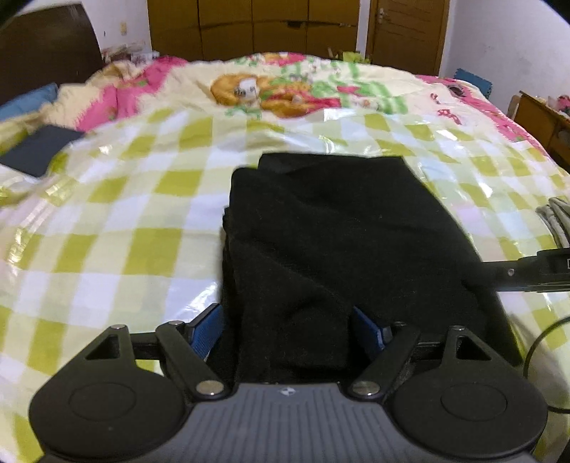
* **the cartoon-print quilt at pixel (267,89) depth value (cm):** 57.0
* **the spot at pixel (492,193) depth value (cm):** 33.9
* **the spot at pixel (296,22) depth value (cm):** 149.7
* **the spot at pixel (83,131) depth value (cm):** 49.0
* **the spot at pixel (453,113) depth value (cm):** 55.6
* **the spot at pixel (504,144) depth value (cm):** 48.3
